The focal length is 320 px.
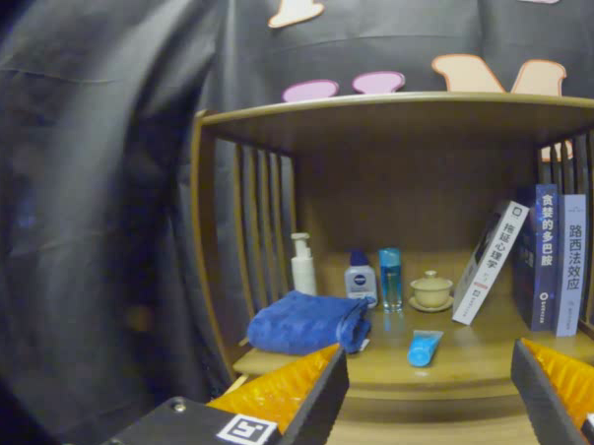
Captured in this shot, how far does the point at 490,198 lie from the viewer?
572 millimetres

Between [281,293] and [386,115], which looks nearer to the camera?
[386,115]

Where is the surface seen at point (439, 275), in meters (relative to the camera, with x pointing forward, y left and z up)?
(0.623, -0.295, -0.130)

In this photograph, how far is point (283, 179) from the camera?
0.68 metres

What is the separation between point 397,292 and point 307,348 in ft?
0.82

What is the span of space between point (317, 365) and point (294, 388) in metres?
0.02

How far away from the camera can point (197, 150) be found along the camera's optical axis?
0.40 meters

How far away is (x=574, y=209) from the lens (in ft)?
1.02

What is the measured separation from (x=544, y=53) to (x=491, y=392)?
88.2 centimetres

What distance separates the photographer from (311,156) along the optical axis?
2.286ft

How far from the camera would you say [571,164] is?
0.38 meters

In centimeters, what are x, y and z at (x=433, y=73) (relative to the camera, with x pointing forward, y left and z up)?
(64.6, -29.1, 41.6)

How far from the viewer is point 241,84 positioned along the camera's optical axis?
0.84m

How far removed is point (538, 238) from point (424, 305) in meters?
0.27

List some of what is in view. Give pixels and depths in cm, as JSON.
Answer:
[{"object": "white pump bottle", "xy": [302, 264], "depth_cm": 62.1}, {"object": "wooden top board", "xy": [413, 112], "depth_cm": 35.5}, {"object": "small blue bottle", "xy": [361, 279], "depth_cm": 61.7}, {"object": "lidded tea cup", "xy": [431, 289], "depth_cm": 53.5}, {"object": "blue tube", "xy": [424, 346], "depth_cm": 37.4}, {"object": "folded blue towel", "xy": [306, 324], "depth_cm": 44.5}]

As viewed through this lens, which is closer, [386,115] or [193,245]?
[386,115]

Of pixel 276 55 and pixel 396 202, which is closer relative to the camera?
pixel 396 202

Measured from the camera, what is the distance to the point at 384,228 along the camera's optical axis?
660mm
